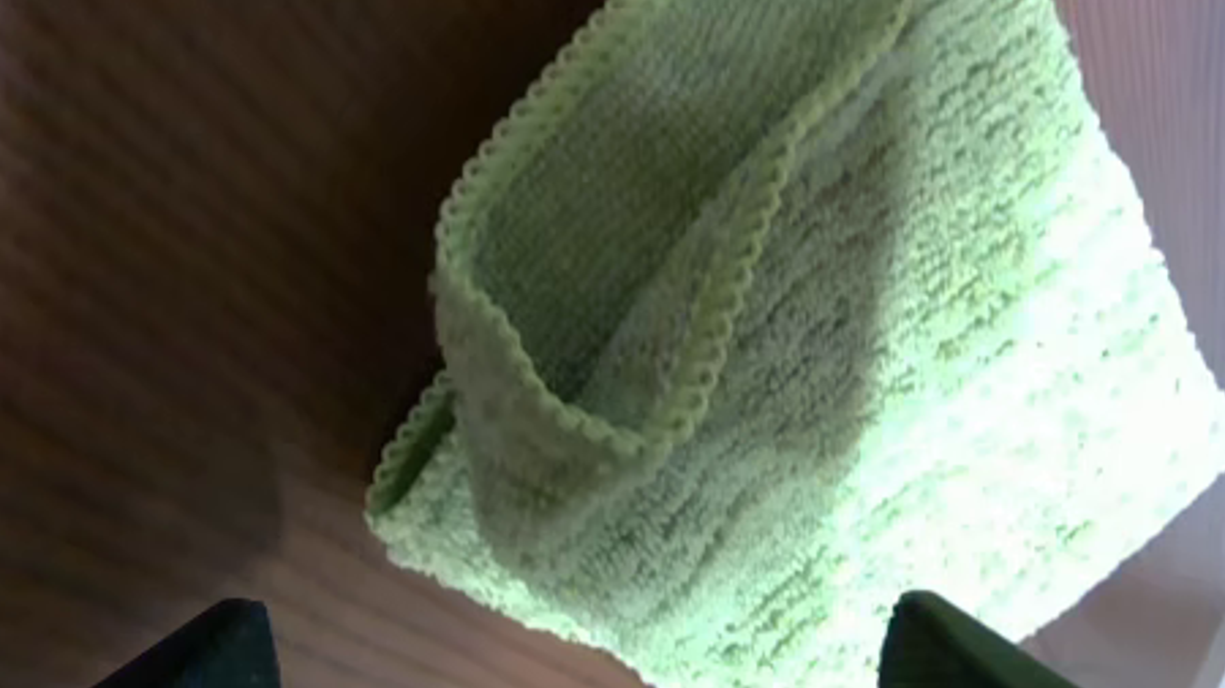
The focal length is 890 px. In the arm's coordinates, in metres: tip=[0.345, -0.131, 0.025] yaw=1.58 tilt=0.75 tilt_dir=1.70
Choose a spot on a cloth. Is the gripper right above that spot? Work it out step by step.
Cloth: pixel (823, 390)
Where the gripper would land: (432, 545)
Error right in the picture ~ 0.045 m
Error up in the picture ~ 0.017 m
Picture right, in the arm's axes = (cos(yaw), sin(yaw)) = (cos(1.58), sin(1.58)) = (-0.009, 1.000)
Picture up, in the arm's axes = (-sin(yaw), cos(yaw)) = (-1.000, -0.009)
Move = error right * picture right + error up * picture up = 0.045 * (-0.009, 1.000) + 0.017 * (-1.000, -0.009) = (-0.017, 0.045) m
Target = tip + move = (0.345, -0.131) + (-0.017, 0.045) = (0.328, -0.086) m
Length of the move = sqrt((-0.017)**2 + 0.045**2) = 0.048 m
Lined up (within 0.02 m)? 0.048 >= 0.02, so no
